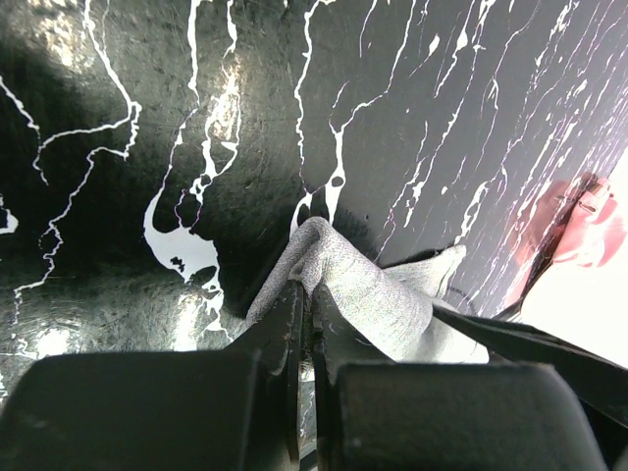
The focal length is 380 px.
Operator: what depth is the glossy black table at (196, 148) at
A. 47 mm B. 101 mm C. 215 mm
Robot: B. 101 mm
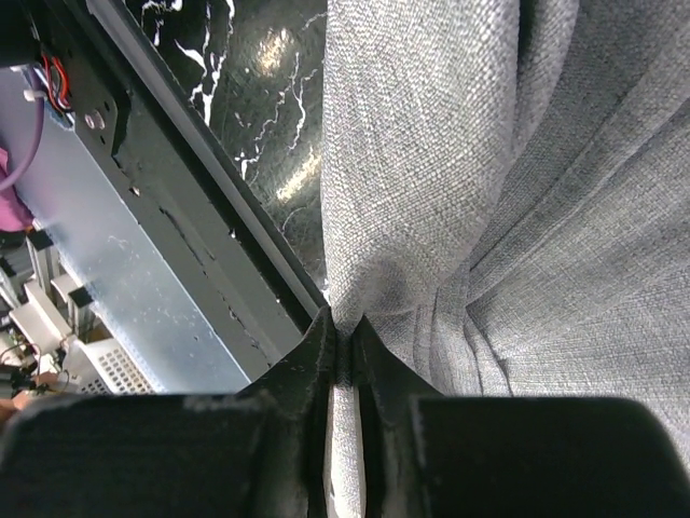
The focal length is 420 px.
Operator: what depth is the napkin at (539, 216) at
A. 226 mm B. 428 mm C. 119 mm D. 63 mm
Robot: C. 119 mm
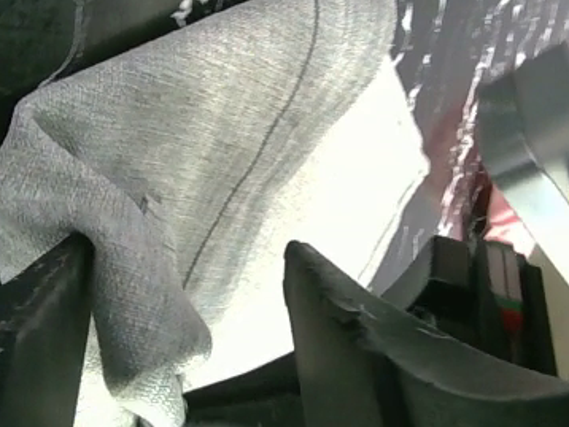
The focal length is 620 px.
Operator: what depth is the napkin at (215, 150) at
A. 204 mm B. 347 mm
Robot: A. 204 mm
